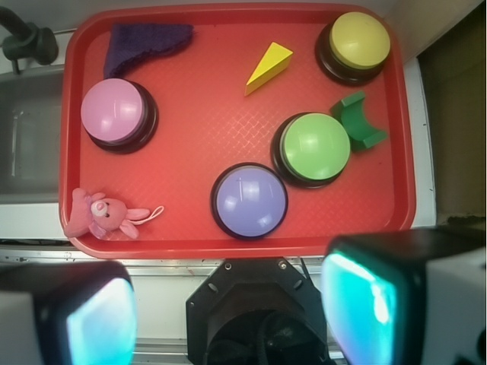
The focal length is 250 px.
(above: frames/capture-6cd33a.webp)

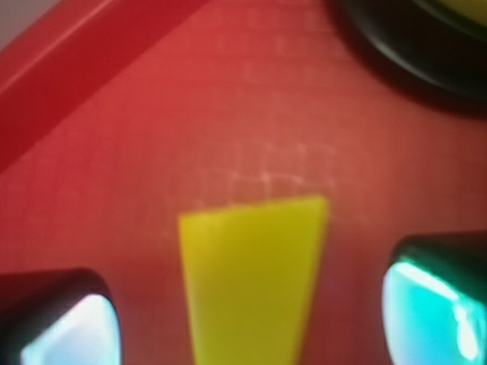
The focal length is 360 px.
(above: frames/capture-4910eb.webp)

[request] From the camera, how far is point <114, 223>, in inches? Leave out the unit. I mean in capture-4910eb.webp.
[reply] 3.7
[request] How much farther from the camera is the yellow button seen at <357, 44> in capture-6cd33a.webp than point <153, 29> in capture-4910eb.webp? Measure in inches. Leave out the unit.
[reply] 6.8
